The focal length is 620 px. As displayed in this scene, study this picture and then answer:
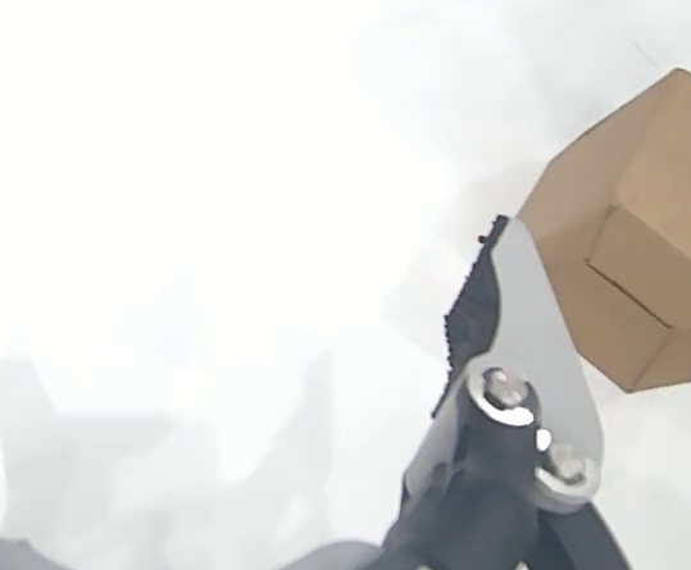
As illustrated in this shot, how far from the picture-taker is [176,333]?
0.24m

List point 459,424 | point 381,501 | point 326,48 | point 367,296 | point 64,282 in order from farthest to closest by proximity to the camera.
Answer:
1. point 326,48
2. point 367,296
3. point 381,501
4. point 64,282
5. point 459,424

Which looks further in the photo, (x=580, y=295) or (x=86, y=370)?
(x=580, y=295)

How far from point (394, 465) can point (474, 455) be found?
0.17m

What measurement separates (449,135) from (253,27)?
112 millimetres

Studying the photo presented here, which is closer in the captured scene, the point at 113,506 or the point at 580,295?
the point at 113,506

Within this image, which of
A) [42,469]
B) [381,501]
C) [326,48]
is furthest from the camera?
[326,48]

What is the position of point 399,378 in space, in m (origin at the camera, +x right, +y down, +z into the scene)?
(0.020, 0.037, 0.270)

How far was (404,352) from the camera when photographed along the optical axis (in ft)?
0.90

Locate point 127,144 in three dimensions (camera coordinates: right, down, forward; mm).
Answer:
(-94, -61, 256)

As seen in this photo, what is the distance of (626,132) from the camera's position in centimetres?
25.6

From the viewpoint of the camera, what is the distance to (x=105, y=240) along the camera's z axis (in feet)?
0.79

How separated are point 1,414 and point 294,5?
24.3 centimetres

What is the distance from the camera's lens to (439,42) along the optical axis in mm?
337

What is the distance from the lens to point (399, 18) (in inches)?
13.13

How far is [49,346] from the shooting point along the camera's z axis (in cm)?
21.9

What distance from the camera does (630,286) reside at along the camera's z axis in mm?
250

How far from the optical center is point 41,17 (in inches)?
10.19

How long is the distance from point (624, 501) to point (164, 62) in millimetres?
272

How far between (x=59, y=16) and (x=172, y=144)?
8.9cm

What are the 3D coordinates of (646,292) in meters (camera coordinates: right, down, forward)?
(0.104, 0.001, 0.249)

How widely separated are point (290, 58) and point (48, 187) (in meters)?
0.14

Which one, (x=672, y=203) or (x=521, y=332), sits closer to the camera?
(x=521, y=332)
